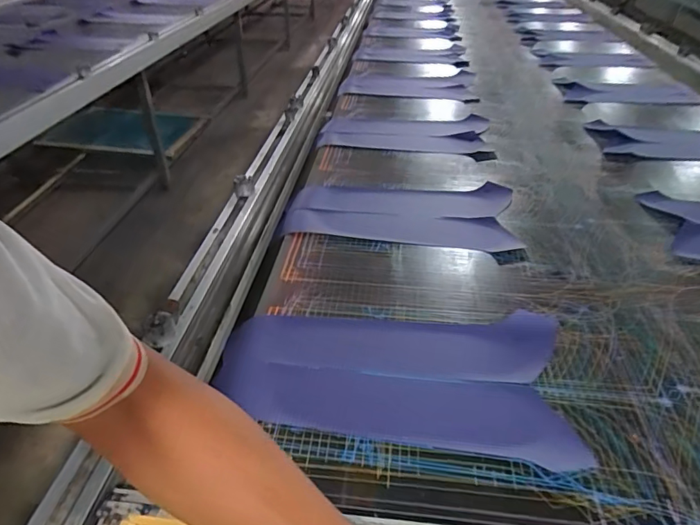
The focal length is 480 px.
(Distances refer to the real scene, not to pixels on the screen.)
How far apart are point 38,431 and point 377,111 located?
1.387 metres

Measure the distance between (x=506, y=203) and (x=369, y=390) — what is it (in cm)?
55.4

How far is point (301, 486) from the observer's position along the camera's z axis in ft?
1.014

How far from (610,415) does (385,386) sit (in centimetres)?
27.0

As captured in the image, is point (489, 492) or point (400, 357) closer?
point (489, 492)

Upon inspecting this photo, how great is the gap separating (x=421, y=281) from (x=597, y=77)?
169.9 centimetres

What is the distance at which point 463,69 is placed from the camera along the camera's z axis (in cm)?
184.2

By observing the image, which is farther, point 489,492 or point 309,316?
point 309,316

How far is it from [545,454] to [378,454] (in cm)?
18.3

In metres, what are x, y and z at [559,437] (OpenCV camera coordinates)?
(0.239, 0.200, 0.547)

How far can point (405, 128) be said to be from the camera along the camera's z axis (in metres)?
1.353

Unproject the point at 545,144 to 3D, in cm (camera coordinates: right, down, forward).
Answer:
(51.5, -31.1, 126.1)

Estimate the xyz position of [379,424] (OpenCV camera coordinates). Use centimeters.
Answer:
(3.5, 19.0, 56.4)

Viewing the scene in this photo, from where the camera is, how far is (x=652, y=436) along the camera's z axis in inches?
21.59

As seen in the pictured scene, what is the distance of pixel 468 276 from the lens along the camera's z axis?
2.578ft

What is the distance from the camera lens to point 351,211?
0.963 meters

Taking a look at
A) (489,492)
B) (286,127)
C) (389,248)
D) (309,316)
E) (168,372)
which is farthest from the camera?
(286,127)

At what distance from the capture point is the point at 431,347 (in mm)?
661

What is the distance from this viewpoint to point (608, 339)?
0.673 meters

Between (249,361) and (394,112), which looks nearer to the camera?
(249,361)

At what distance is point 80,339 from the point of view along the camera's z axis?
0.271 metres

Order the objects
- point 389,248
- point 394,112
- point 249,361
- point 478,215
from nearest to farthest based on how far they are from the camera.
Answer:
point 249,361, point 389,248, point 478,215, point 394,112

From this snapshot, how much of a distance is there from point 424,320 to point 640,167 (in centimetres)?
76.8
